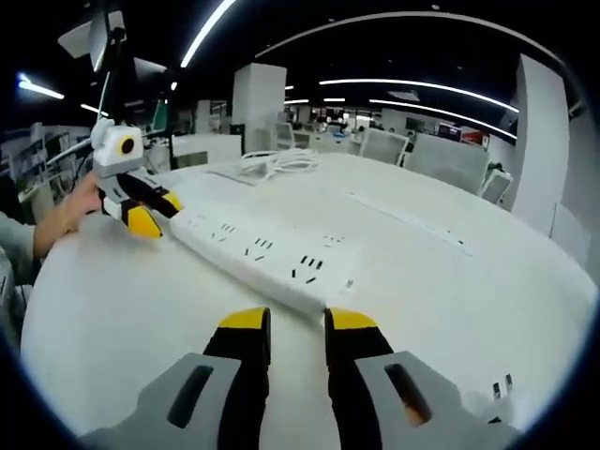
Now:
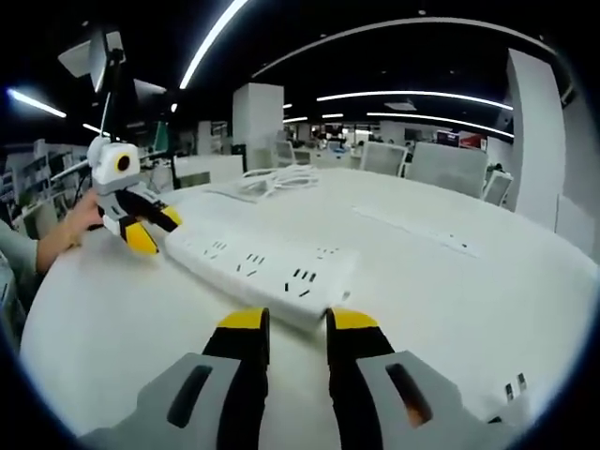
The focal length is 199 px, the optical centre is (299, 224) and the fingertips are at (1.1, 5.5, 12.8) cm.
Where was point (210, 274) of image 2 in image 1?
[217, 257]
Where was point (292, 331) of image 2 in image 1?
[298, 316]
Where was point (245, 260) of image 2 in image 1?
[253, 244]
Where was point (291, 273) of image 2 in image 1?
[298, 259]
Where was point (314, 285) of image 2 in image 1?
[320, 272]
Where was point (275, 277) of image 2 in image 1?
[282, 263]
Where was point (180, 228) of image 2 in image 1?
[182, 212]
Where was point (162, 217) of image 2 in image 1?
[163, 203]
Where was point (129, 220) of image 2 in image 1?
[131, 204]
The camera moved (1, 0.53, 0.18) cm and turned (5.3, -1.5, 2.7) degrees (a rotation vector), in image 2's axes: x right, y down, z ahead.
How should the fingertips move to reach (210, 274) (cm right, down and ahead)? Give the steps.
Match in image 1: (217, 257)
Lens distortion: too large to triangulate
Depth ≈ 16.3 cm
Right of the camera ≈ -8.0 cm
Down from the camera ≈ 4.5 cm
From the fingertips = (right, down, depth) − fingertips = (-8.0, 4.5, 16.3) − (1.1, 5.5, 12.8) = (-9.1, -1.0, 3.5) cm
If I closed now, would that point be between the fingertips? no
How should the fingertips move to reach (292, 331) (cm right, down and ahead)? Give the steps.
Match in image 1: (298, 316)
Lens distortion: small
With the camera's turn undone = (298, 316) rotated by (-5.3, 1.5, -2.7) degrees = (308, 339)
Parallax in x = 308 − 292 = 16 px
Pixels from centre = 308 − 299 = 9 px
Depth = (focal length × move right − pixels from centre × move ahead) / parallax = (199 × 1 − 9 × 0.18) / 16 = (199 − 1.62) / 16 = 197.38 / 16 = 12.3 cm
Right of the camera ≈ -0.4 cm
Down from the camera ≈ 7.4 cm
From the fingertips = (right, down, depth) − fingertips = (-0.4, 7.4, 12.3) − (1.1, 5.5, 12.8) = (-1.5, 1.9, -0.5) cm
If I closed now, would that point be between the fingertips? no
